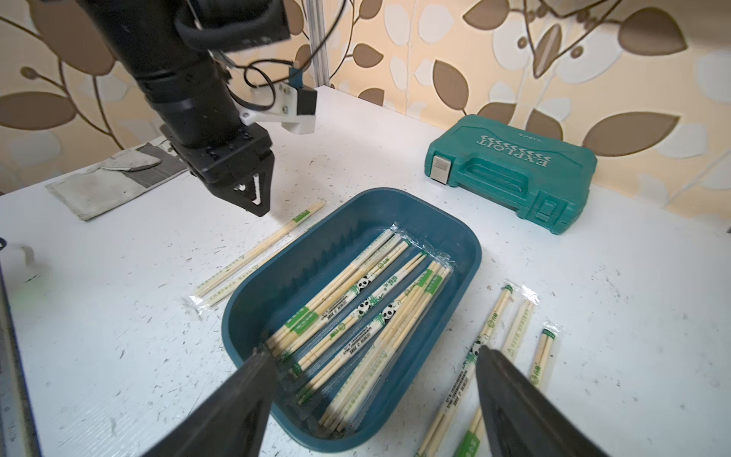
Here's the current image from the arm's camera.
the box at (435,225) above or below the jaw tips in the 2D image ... above
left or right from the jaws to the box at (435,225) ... right
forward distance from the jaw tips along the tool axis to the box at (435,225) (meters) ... 0.230
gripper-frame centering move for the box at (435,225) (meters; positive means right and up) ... [0.081, -0.059]
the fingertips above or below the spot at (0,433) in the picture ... above
